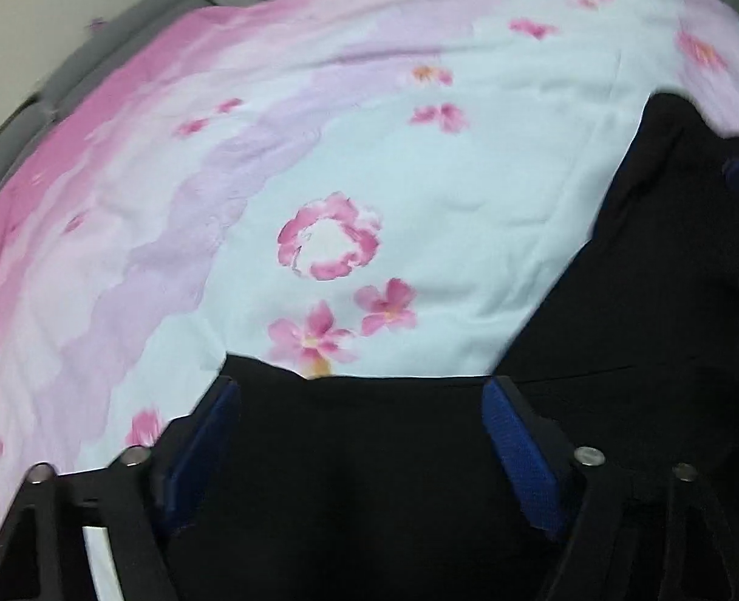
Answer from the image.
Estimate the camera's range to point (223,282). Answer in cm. approximately 26.9 centimetres
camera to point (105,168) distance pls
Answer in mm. approximately 542 millimetres
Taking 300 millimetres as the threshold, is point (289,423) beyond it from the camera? nope
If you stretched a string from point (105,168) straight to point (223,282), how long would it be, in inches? approximately 20.7 inches
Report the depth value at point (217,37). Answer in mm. approximately 748 millimetres
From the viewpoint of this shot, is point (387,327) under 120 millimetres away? nope
